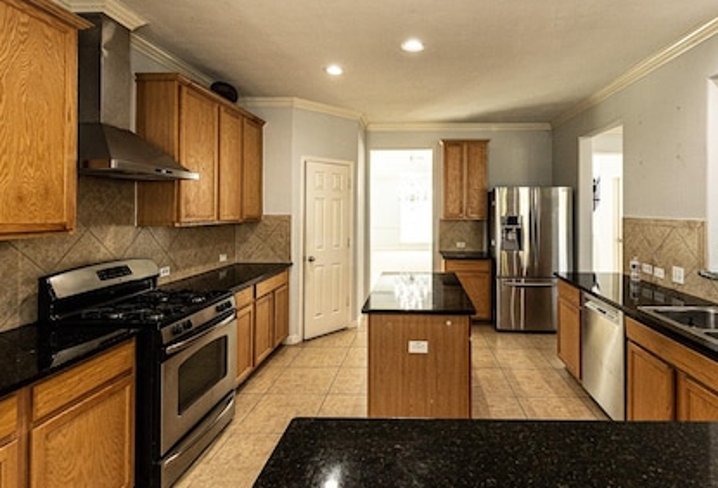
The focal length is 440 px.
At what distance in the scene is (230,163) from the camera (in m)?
4.01

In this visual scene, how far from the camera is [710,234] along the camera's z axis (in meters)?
2.46

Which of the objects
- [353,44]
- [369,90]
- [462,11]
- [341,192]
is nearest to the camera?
[462,11]

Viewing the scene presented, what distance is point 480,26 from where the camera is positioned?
2596mm

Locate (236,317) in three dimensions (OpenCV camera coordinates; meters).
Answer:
(-0.85, 0.50, 3.36)

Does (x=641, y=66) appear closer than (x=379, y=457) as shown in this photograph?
No

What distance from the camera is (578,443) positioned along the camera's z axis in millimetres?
1009

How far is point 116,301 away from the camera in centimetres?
290

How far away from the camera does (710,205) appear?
2.44 m

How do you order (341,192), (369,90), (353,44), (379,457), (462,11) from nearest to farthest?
1. (379,457)
2. (462,11)
3. (353,44)
4. (369,90)
5. (341,192)

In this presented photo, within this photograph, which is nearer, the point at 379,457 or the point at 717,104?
the point at 379,457

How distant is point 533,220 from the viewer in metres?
5.07

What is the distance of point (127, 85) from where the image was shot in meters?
2.84

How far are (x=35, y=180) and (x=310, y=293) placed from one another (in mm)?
3240

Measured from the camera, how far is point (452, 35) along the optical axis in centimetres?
276

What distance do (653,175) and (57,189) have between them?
3749 millimetres

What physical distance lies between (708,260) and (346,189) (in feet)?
12.4

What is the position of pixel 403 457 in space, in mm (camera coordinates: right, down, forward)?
(108, 455, 997)

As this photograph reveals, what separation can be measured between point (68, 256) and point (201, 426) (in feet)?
4.08

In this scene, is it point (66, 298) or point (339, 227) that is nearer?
point (66, 298)

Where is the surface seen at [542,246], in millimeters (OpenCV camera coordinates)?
(2246, 13, 5070)

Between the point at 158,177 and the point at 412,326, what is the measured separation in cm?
187

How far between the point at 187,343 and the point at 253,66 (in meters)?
2.32
